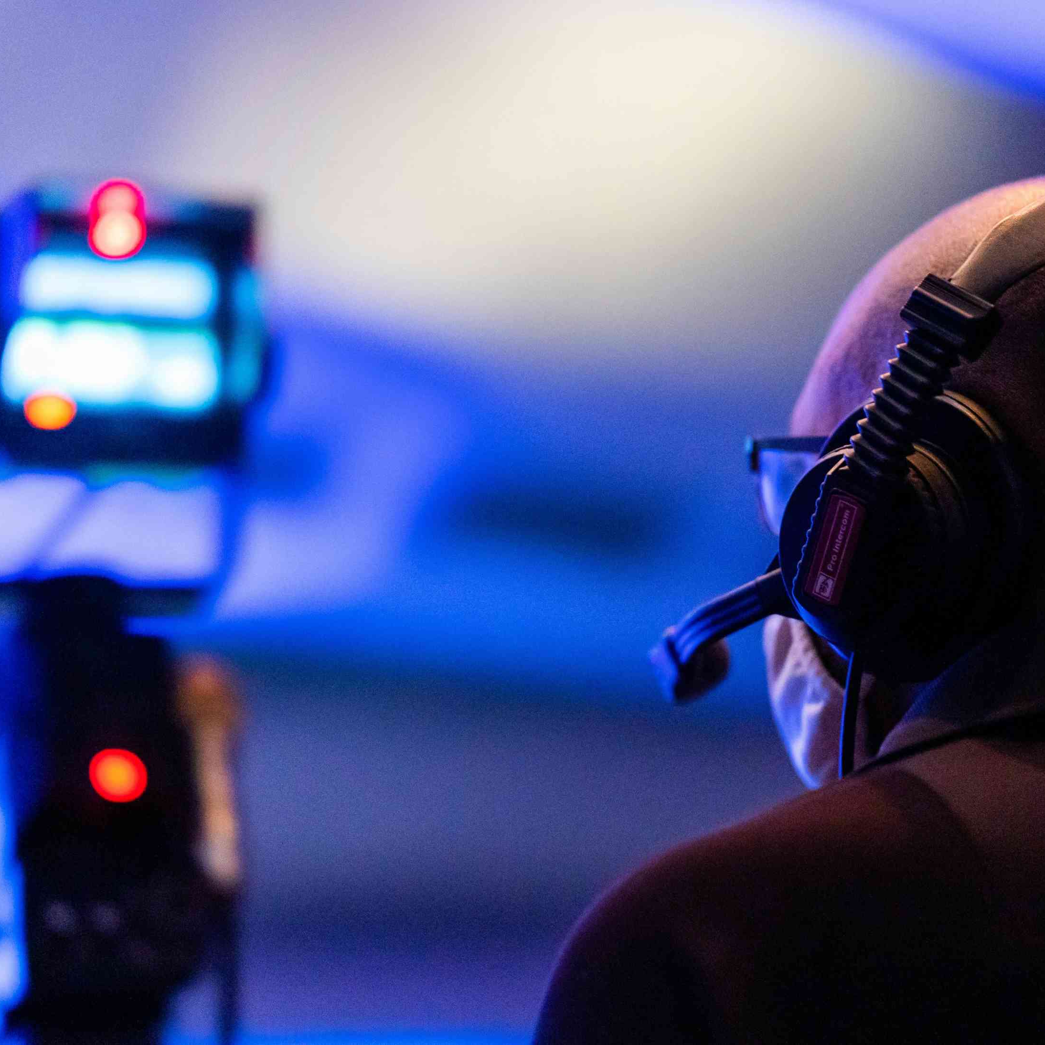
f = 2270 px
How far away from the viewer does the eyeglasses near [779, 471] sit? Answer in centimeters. 95.1 centimeters
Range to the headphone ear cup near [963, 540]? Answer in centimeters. 79.1 centimeters
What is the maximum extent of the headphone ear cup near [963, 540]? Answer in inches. 3.8 inches
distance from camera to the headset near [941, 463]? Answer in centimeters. 80.0 centimeters
